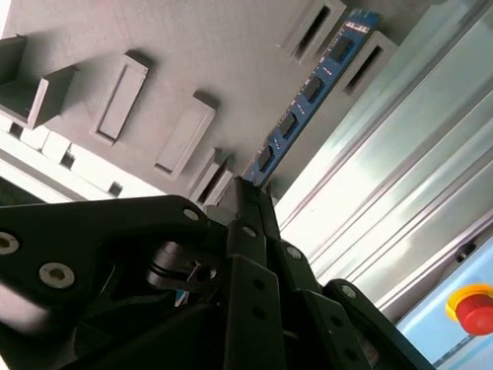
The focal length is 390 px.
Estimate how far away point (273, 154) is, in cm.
16.3
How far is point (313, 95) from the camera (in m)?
0.158
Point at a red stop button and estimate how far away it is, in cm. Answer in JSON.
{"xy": [480, 315], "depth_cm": 26.8}
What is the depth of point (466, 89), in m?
0.242
